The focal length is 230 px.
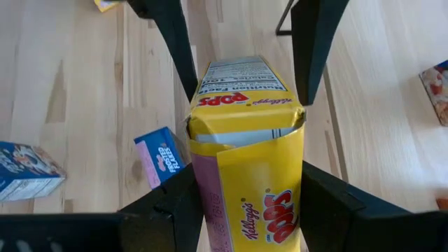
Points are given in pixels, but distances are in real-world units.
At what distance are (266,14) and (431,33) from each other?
26.7 centimetres

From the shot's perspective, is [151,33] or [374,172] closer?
[374,172]

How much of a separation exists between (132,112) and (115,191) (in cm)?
13.3

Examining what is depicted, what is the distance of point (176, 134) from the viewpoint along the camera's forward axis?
391 mm

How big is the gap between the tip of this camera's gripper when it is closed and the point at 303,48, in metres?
0.080

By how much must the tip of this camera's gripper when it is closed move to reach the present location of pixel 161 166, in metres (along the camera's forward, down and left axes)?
(0.149, 0.027, 0.087)

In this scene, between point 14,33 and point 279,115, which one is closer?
point 279,115

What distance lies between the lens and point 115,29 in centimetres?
42.1

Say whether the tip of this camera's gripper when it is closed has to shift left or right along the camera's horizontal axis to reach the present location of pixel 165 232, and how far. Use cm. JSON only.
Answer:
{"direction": "left", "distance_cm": 2.6}

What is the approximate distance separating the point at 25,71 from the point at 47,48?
0.053 meters

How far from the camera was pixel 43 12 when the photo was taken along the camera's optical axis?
0.415 metres

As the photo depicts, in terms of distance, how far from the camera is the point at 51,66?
1.299ft

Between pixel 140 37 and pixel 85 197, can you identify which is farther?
pixel 140 37

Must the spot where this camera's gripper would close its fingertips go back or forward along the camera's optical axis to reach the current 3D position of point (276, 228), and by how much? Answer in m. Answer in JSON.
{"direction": "back", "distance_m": 0.028}

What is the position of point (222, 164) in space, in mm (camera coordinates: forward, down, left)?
(70, 12, 2)

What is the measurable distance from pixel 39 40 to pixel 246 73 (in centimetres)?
47.2

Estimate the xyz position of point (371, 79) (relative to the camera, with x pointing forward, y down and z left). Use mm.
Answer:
(278, -58, -177)

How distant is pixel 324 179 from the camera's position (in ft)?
0.256

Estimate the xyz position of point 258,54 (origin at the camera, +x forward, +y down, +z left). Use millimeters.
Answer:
(436, -138, -58)

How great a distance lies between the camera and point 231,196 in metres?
0.075

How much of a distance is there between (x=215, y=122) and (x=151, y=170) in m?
0.212

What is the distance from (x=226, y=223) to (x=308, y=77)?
93 mm

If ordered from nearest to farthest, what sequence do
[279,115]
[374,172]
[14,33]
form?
[279,115] < [374,172] < [14,33]

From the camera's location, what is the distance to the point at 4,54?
0.393 metres

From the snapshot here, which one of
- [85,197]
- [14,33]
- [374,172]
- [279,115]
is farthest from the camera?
[14,33]

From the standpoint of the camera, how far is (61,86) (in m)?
0.390

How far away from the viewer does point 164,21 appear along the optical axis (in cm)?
11.4
